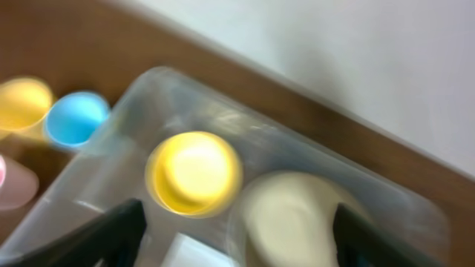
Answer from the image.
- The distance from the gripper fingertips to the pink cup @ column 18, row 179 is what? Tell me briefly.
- 14.0 inches, roughly.
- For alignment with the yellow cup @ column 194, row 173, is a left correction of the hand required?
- yes
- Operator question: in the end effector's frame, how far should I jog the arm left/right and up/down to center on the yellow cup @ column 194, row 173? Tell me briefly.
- Move 2.5 inches to the left and 5.3 inches down.
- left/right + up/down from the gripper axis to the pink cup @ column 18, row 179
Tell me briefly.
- You'd move 11.1 inches to the left and 4.4 inches down.
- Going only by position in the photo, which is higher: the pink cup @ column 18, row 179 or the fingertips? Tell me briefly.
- The pink cup @ column 18, row 179 is higher in the photo.
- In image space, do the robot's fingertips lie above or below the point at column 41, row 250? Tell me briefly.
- The robot's fingertips appear above the point at column 41, row 250 in the image.
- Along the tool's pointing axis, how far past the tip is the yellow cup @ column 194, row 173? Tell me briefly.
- That'd be 9.1 inches.
